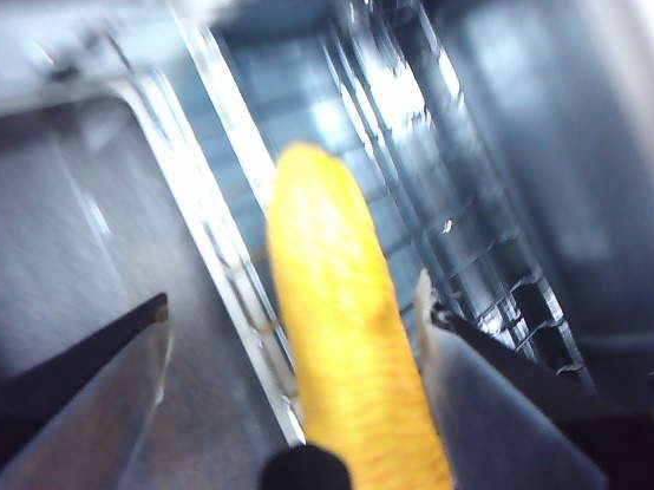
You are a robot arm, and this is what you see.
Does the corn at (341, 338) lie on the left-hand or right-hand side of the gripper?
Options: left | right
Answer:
right
